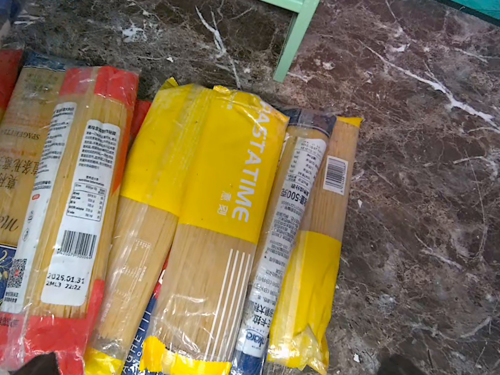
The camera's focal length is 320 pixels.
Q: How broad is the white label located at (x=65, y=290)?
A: approximately 3.3 centimetres
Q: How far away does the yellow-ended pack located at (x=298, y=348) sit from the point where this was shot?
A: approximately 30.2 centimetres
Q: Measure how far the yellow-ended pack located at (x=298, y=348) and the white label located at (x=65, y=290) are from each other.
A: approximately 21.4 centimetres
